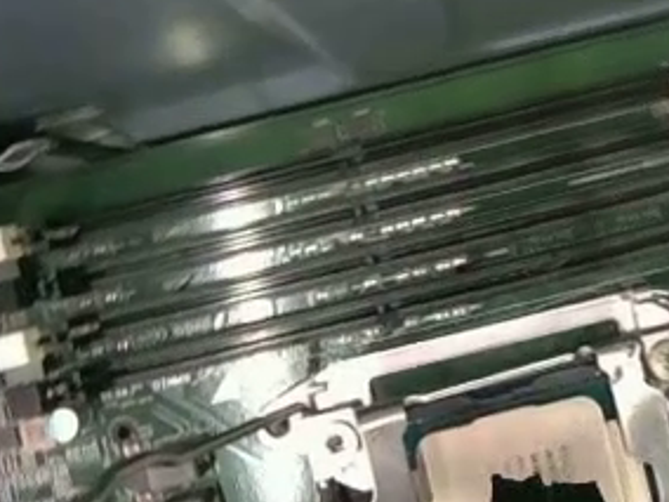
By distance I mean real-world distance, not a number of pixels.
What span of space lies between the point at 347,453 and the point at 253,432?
2.1 cm

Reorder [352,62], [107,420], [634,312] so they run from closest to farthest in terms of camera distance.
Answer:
[352,62]
[634,312]
[107,420]

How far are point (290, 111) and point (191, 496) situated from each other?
8.1cm

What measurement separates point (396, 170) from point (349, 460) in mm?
61

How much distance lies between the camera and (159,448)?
0.21m

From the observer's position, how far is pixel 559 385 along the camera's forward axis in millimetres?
190

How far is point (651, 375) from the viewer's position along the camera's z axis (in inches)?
7.30

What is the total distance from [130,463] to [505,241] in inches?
3.62

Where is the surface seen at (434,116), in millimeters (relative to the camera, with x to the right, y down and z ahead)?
(21, -28, 193)

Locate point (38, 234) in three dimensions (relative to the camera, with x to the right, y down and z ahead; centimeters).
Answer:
(-5.8, -0.4, 19.9)

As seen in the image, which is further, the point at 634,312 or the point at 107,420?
the point at 107,420

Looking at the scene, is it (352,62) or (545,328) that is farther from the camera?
(545,328)

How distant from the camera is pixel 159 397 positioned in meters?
0.21

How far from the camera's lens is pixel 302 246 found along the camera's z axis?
0.20 m

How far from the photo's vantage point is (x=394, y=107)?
0.638 ft

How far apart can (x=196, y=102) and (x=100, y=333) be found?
0.184 ft

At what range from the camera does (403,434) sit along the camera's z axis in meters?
0.19

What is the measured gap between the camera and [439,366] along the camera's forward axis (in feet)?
0.65

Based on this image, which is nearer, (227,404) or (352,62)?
(352,62)

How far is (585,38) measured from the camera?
0.19 metres

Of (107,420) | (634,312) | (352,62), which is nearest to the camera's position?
(352,62)

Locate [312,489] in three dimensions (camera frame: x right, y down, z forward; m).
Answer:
(-0.004, 0.050, 0.205)

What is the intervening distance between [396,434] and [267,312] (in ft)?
0.12
